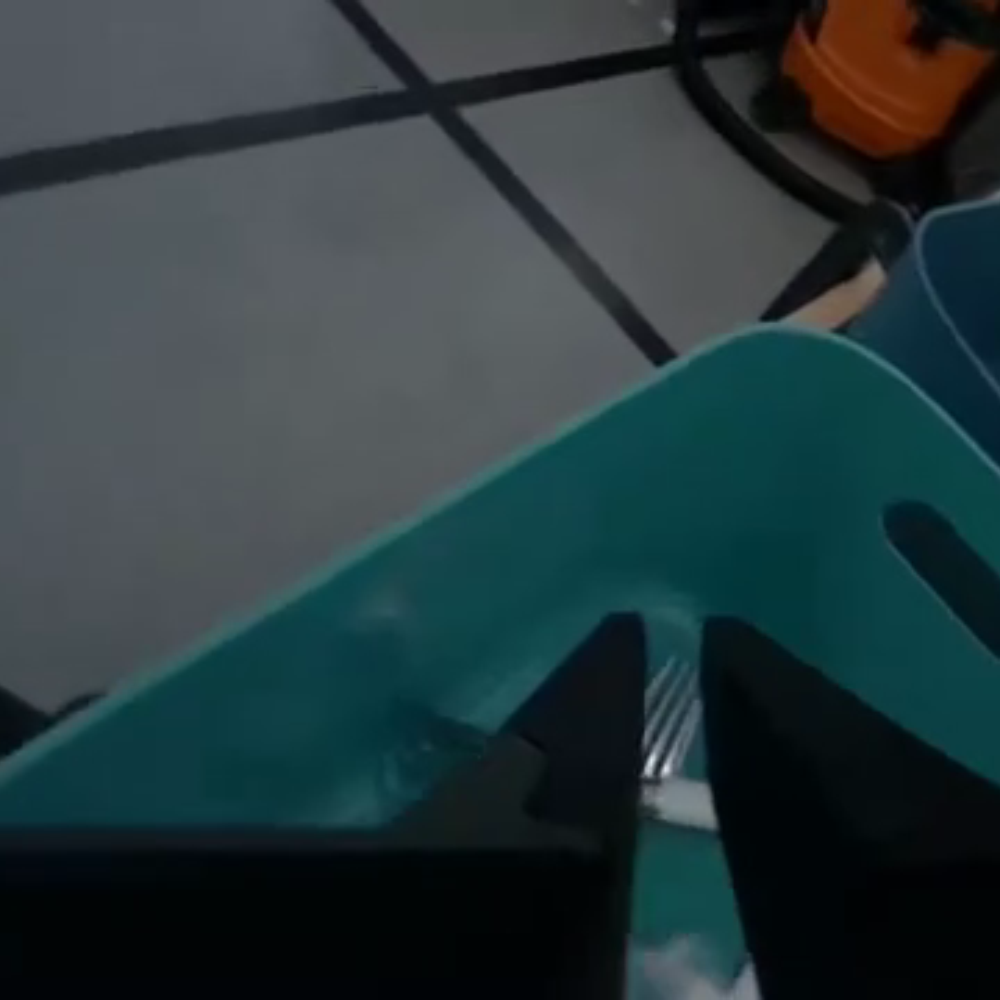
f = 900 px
**In this image, how far are the gripper's fingertips from the teal bin at (695, 509)? Report lengths in centimetres. Leave out the unit.**
18.0

